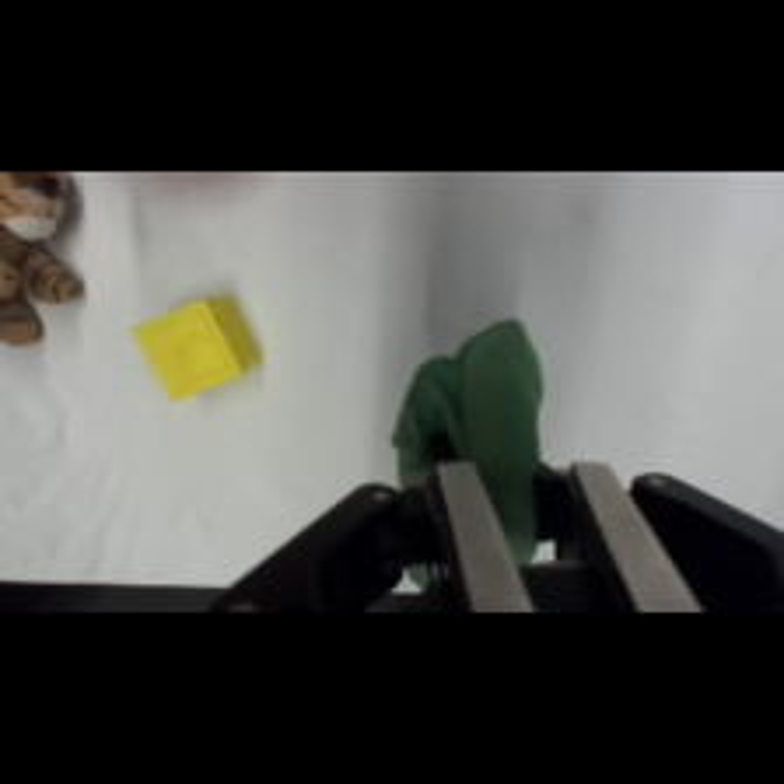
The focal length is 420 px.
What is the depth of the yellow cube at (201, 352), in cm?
27.8
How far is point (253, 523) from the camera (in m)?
0.38
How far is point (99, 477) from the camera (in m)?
0.36
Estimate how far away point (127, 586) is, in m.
0.39
